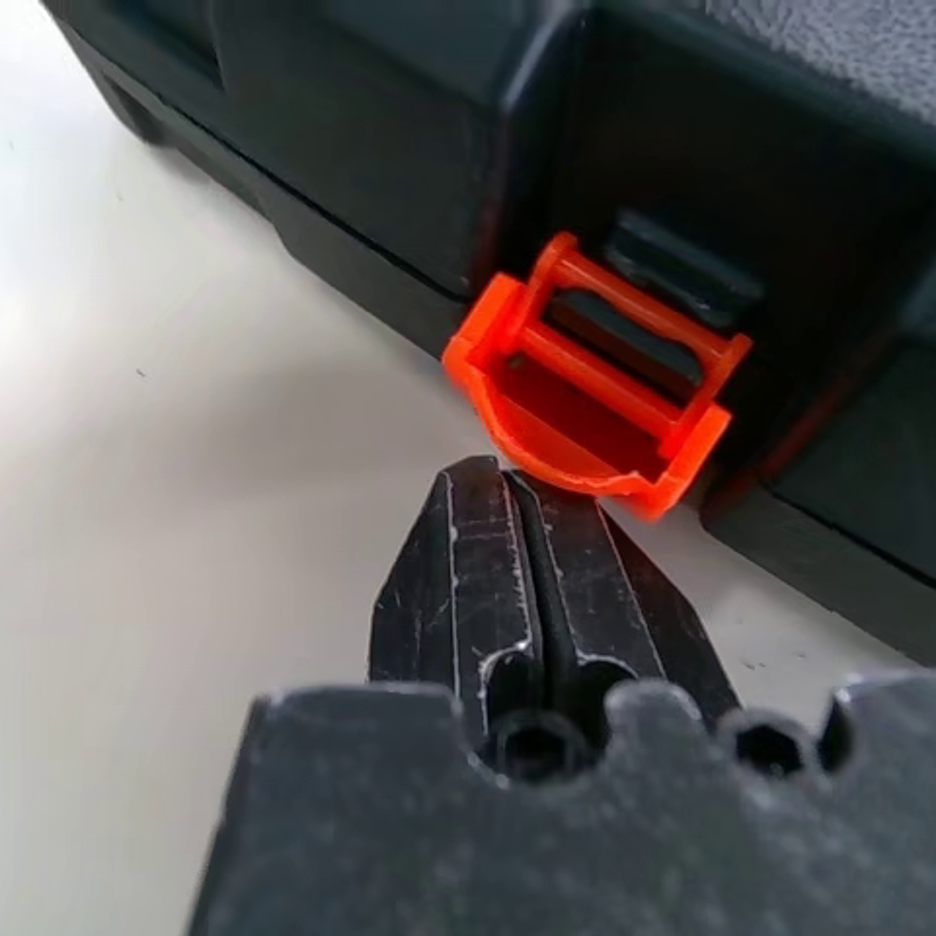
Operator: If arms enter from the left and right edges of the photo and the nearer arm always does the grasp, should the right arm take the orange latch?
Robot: yes
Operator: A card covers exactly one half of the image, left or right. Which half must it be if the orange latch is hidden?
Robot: right
